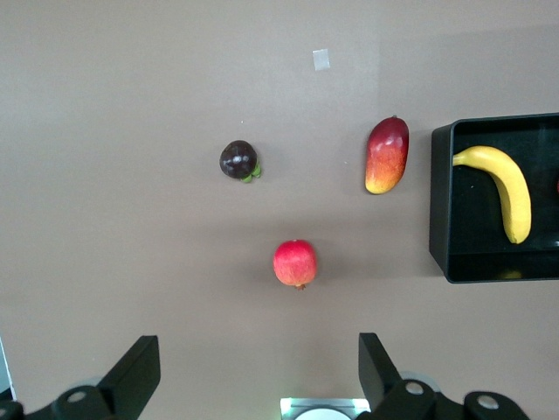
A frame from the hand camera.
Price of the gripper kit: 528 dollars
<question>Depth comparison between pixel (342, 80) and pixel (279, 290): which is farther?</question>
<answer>pixel (279, 290)</answer>
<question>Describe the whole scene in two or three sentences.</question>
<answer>Several pieces of fruit, possibly toy ones, are on a plain light-coloured surface: a dark purple round one with a green top, a red and yellow mango, and a reddish-pink one that looks like a pomegranate. On the right, a black tray holds a yellow banana. Two black gripper fingers reach in from the bottom edge.</answer>
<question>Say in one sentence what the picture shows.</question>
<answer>A robot gripper is above a table with a few fruits on it and a black tray holding a banana.</answer>
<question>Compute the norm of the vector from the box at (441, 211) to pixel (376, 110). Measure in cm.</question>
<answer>about 19.2 centimetres</answer>
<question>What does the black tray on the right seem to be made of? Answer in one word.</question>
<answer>Plastic</answer>
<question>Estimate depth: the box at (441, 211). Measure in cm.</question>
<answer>about 51.9 centimetres</answer>
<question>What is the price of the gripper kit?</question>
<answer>528 dollars</answer>
